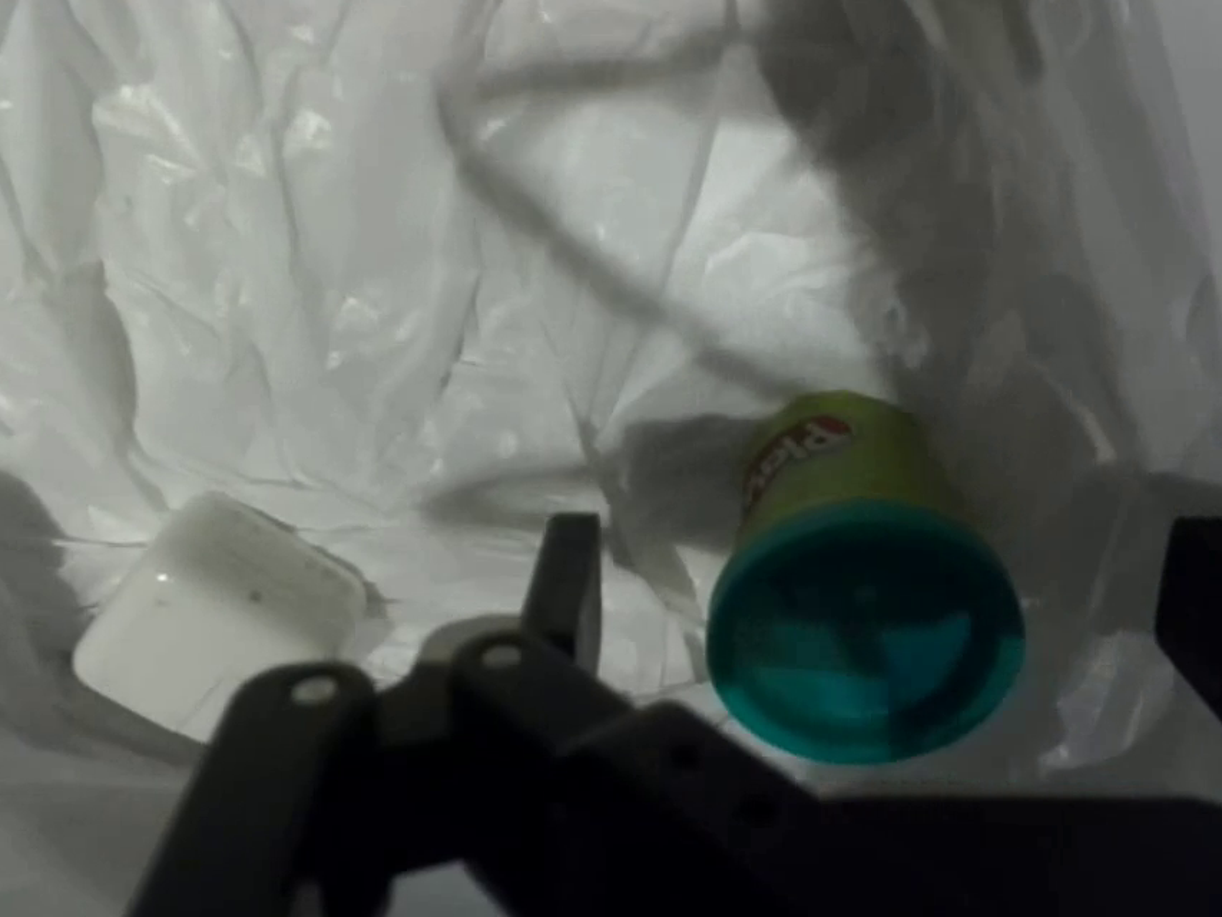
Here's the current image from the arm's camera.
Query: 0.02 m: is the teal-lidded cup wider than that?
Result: yes
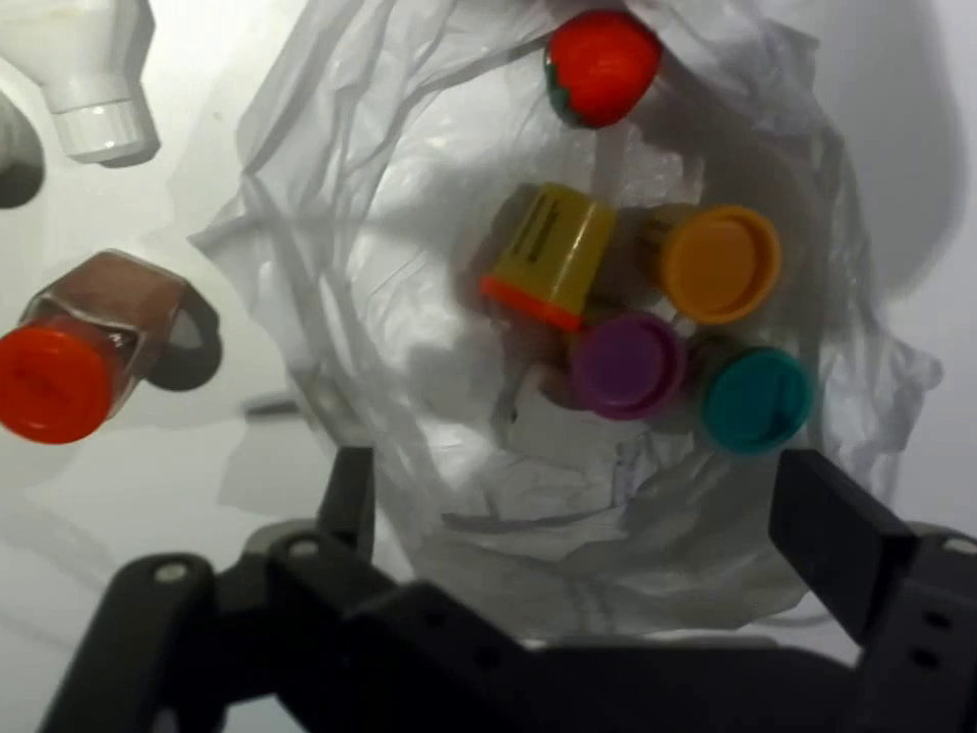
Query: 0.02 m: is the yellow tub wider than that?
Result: yes
